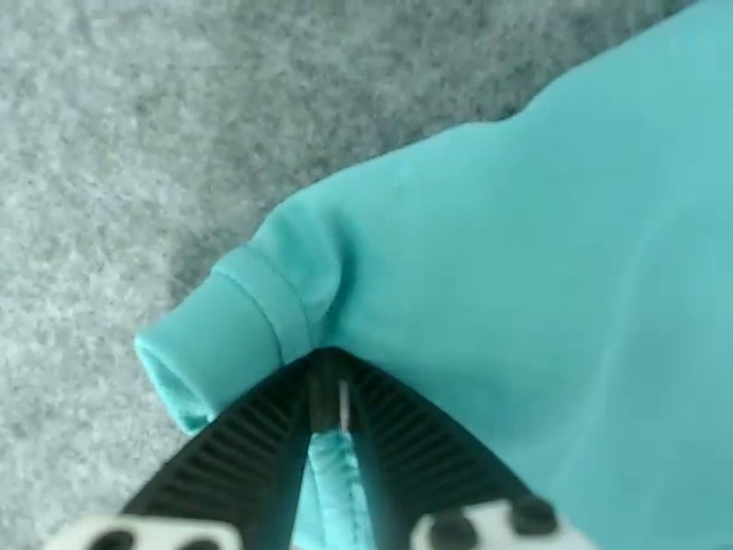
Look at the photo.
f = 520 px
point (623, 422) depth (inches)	5.6
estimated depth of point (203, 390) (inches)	4.5
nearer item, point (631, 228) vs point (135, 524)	point (135, 524)
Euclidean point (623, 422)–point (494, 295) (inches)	2.1
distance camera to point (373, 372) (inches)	4.8
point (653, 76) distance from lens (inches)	4.7
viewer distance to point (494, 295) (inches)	5.2
